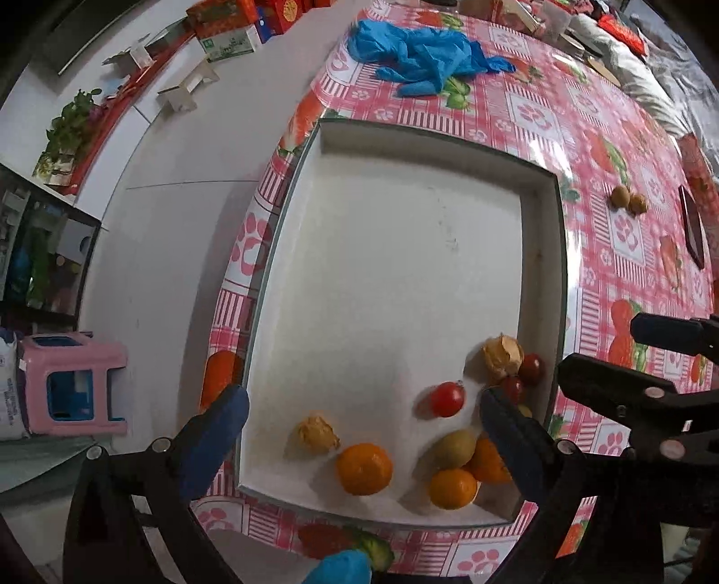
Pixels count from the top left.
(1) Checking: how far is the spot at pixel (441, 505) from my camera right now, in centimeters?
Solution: Estimated at 14.8 cm.
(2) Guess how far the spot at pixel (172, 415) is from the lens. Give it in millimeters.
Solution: It's 730 mm away.
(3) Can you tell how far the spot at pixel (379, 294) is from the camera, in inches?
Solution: The depth is 7.8 in.
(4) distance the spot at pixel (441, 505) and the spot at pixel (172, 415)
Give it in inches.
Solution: Roughly 37.0 in in a straight line.
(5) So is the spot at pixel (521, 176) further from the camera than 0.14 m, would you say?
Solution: yes
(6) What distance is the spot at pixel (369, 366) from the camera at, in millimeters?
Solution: It's roughly 191 mm from the lens.
